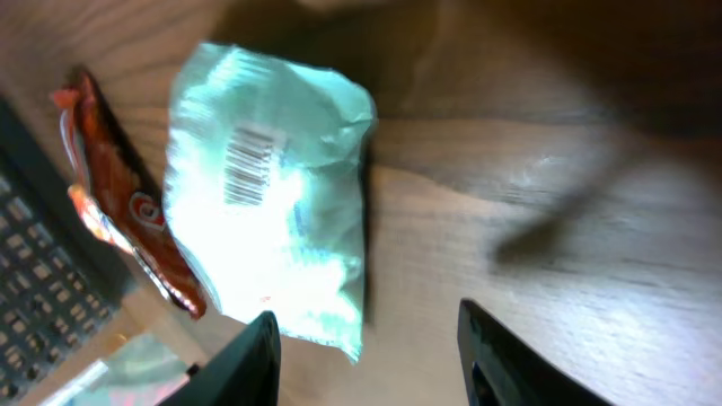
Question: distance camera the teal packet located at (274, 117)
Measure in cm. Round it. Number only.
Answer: 9

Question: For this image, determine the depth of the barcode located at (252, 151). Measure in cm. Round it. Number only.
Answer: 9

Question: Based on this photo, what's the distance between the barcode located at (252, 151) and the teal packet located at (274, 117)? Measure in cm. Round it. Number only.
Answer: 1

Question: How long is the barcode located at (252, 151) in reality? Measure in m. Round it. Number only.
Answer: 0.02

